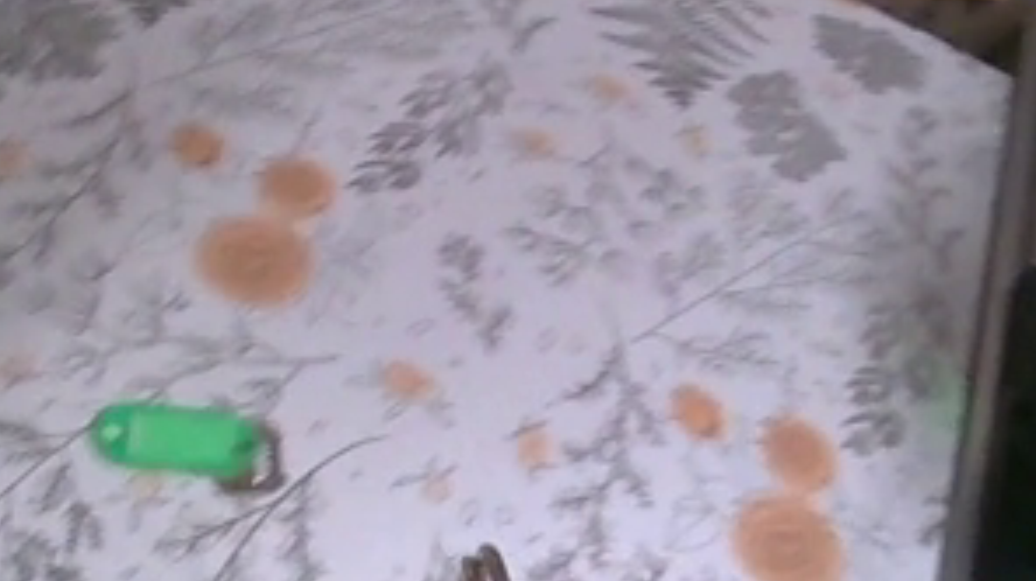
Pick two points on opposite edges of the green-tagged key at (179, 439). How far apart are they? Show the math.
Actual size ≈ 5.7 cm
Edge pixels: (89, 423), (278, 457)
Size in pixels = sqrt((278 - 89)^2 + (457 - 423)^2) = 192 px
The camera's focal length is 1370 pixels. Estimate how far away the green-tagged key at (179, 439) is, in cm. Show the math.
Depth = focal length * actual size / size in pixels = 1370 * 5.7 / 192 = 40.7 cm
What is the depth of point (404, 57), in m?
0.565
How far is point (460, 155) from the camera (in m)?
0.534
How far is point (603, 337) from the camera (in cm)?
49.1
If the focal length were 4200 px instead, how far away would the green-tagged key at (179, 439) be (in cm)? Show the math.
Depth = focal length * actual size / size in pixels = 4200 * 5.7 / 192 = 124.7 cm
